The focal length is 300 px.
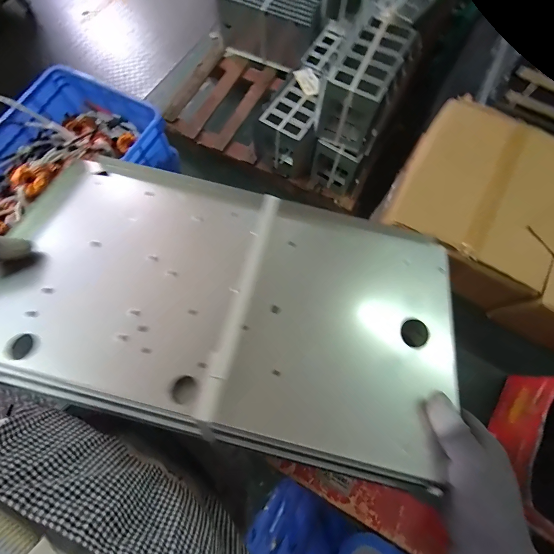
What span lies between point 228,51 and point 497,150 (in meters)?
1.75

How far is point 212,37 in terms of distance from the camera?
1.88 metres

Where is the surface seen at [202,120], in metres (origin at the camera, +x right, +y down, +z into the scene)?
(-0.389, -0.819, 1.566)

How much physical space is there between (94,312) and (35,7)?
267.4 cm

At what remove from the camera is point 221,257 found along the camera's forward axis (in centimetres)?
34.0

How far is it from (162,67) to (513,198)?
2.08 meters

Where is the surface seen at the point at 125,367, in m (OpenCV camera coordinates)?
(-0.138, 0.082, 0.272)

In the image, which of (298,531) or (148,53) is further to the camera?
(148,53)

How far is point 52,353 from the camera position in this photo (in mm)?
276

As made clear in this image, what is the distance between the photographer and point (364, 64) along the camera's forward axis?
1.03 meters

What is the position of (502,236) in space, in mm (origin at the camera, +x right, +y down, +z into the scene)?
(389, -71, 516)

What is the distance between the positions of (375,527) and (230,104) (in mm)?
1811

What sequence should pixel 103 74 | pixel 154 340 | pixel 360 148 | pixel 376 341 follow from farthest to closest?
pixel 103 74 → pixel 360 148 → pixel 376 341 → pixel 154 340

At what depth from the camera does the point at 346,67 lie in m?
1.03

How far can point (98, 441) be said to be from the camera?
25.3cm

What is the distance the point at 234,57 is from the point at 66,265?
1897mm

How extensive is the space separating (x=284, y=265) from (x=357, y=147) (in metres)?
1.02

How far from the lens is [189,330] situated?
11.71 inches

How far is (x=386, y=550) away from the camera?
0.49 meters

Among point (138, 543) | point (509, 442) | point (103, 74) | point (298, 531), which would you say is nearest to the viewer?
point (138, 543)

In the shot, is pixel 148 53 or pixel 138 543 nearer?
pixel 138 543

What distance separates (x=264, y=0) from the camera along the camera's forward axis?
153.6 centimetres

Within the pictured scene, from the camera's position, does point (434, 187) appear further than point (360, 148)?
No
